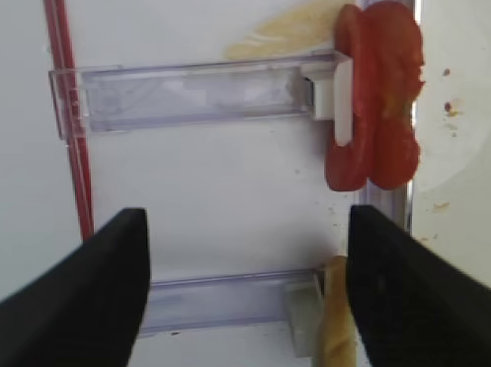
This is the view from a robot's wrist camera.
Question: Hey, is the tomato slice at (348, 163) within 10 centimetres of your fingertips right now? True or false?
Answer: False.

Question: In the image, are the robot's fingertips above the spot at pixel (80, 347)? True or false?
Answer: True.

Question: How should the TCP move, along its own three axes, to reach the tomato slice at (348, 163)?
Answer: Right 5.1 centimetres, down 3.2 centimetres and forward 11.2 centimetres.

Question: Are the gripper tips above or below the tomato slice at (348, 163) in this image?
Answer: Below.

